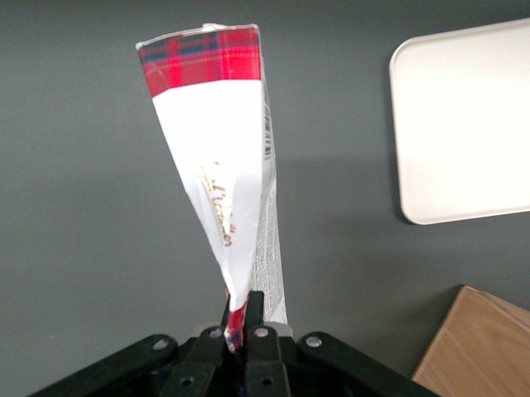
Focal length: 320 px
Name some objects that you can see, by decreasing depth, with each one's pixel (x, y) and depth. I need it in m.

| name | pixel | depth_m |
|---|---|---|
| white tray | [461, 98] | 0.459 |
| wooden block | [481, 347] | 0.434 |

